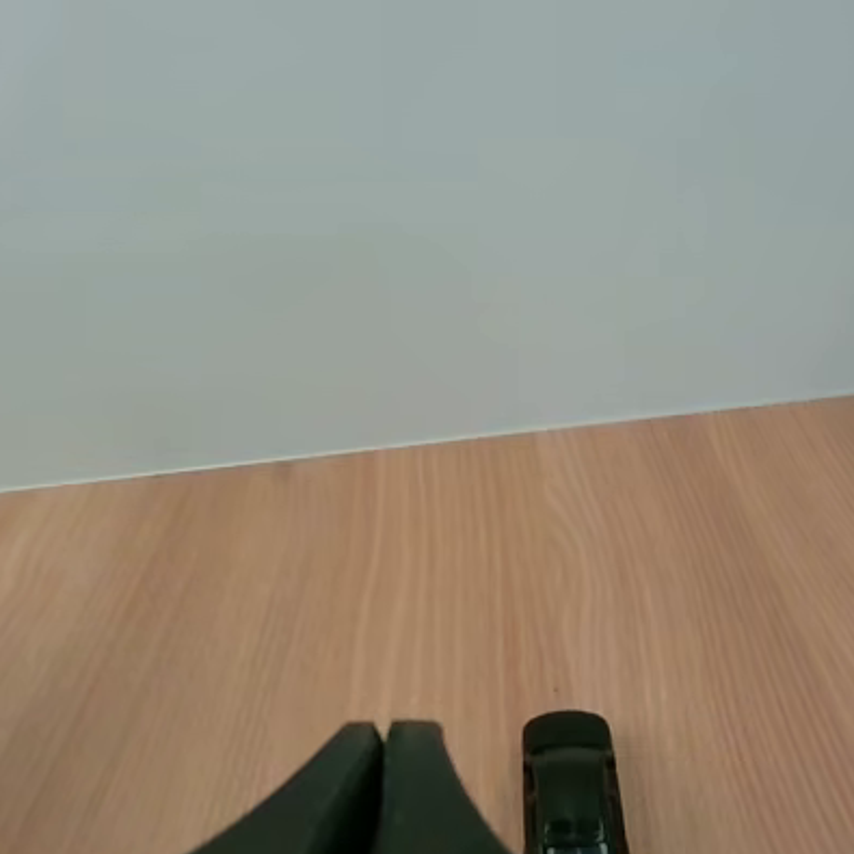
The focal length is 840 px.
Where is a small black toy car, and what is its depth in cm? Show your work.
Location: (576, 811)
Edge pixels: (523, 821), (621, 807)
Size in the image = √((621 − 523)² + (821 − 807)²) = 99 px
Actual size ≈ 2.8 cm
Depth = focal length × actual size ÷ size in the image = 840 × 2.8 ÷ 99 = 23.8 cm
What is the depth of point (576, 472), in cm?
39.9
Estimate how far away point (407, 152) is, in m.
0.35
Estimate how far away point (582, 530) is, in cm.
36.2
